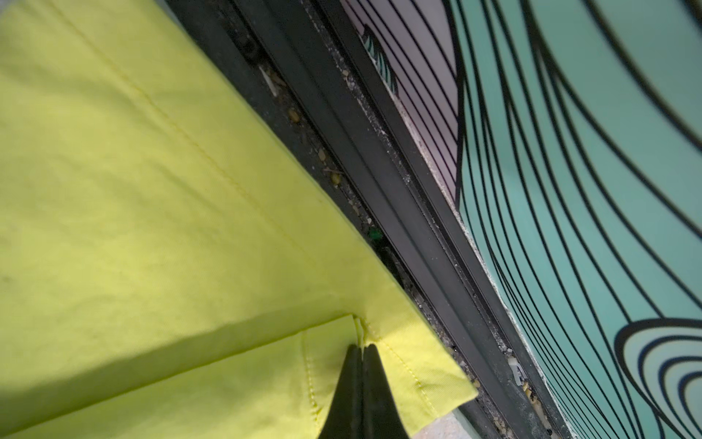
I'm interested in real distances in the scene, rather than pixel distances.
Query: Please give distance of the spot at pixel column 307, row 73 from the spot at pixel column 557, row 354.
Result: Approx. 231 mm
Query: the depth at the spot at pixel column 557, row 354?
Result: Approx. 175 mm
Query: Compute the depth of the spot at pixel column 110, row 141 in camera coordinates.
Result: Approx. 73 mm
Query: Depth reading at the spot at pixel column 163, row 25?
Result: Approx. 73 mm
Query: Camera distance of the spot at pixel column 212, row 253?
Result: Approx. 87 mm
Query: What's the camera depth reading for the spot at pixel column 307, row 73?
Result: Approx. 103 mm
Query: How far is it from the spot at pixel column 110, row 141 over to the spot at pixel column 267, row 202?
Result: Approx. 47 mm
